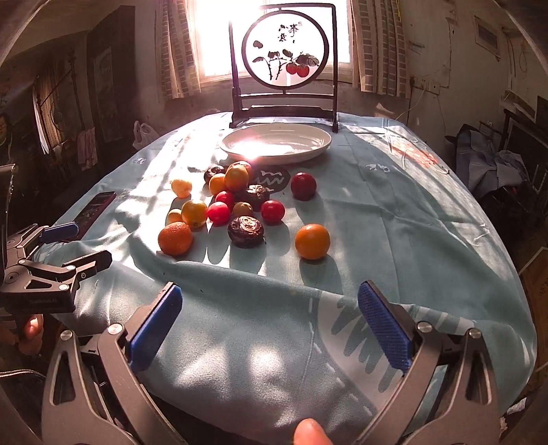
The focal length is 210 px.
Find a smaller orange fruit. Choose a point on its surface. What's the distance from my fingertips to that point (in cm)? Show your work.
Where the fingertips would meet: at (273, 281), depth ~ 12.9 cm
Smaller orange fruit: at (312, 241), depth ~ 21.2 cm
Forward = object depth - fingertip depth = 21.2 - 12.9 = 8.3 cm
Right of the fingertips ~ 4.1 cm
Down from the fingertips ~ -1.7 cm
Straight-line distance = sqrt(forward**2 + right**2 + down**2) = sqrt(8.3**2 + 4.1**2 + (-1.7)**2) = 9.4 cm
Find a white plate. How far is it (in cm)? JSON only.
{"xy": [267, 144], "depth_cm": 48.9}
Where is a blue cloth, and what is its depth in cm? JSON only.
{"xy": [269, 345], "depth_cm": 14.3}
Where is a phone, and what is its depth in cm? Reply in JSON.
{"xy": [99, 203], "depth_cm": 35.1}
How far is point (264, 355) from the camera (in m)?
0.136
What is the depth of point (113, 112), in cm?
121.4
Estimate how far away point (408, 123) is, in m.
1.009
